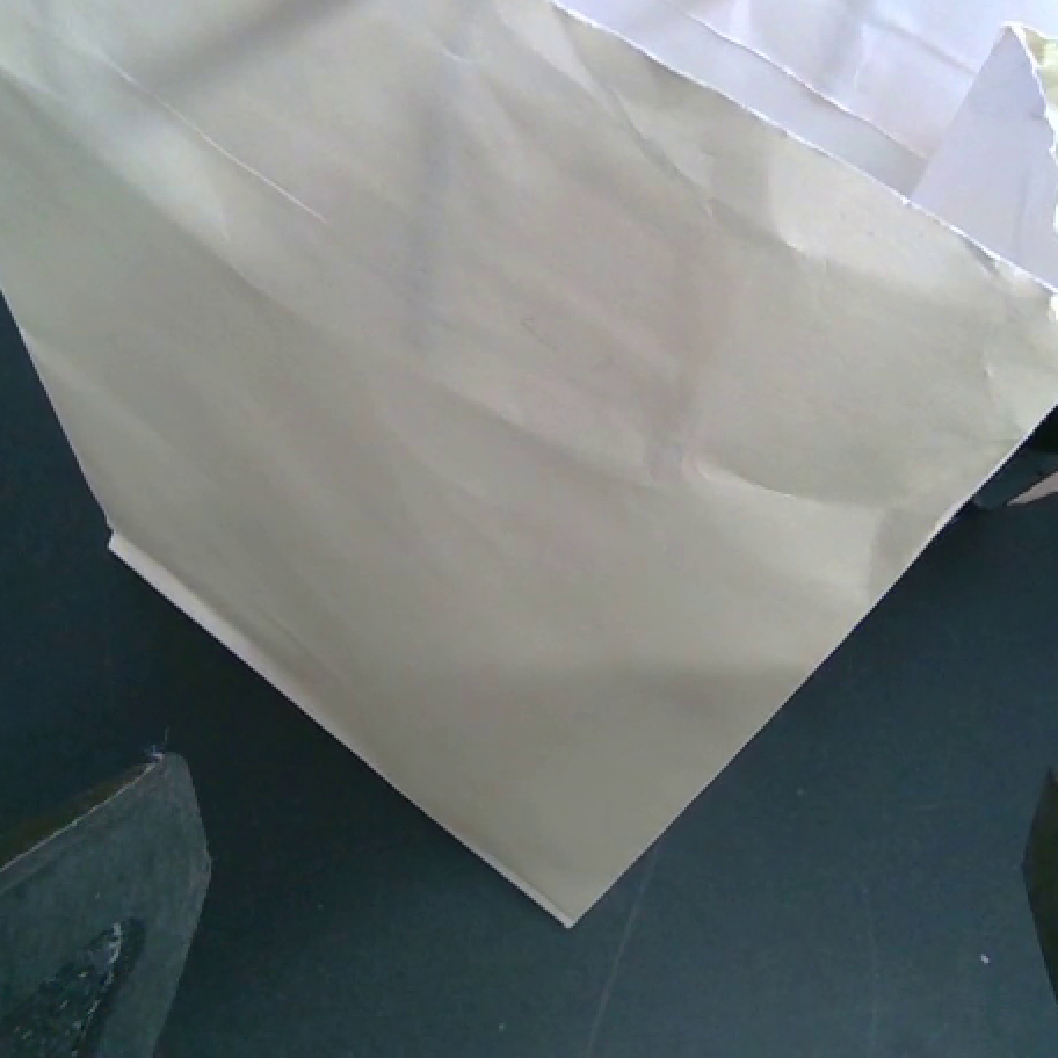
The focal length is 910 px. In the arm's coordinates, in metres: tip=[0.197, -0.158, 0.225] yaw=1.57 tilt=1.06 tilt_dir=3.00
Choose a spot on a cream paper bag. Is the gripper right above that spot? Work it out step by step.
Cream paper bag: at (530, 339)
Where the gripper would land: (447, 1010)
Error right in the picture ≈ -0.014 m (as if seen from straight overhead; perspective puts the point's pixel right of the landing spot)
Error up in the picture ≈ 0.056 m
Picture right, in the arm's axes = (cos(yaw), sin(yaw)) = (cos(1.57), sin(1.57)) = (0.001, 1.000)
Picture up, in the arm's axes = (-sin(yaw), cos(yaw)) = (-1.000, 0.001)
Move = error right · picture right + error up · picture up = -0.014 · (0.001, 1.000) + 0.056 · (-1.000, 0.001) = (-0.056, -0.014) m
Goal = tip + move = (0.197, -0.158) + (-0.056, -0.014) = (0.141, -0.172) m
Length of the move = √((-0.056)² + (-0.014)²) = 0.058 m
Lined up (within 0.02 m)? 0.058 ≥ 0.02, so no
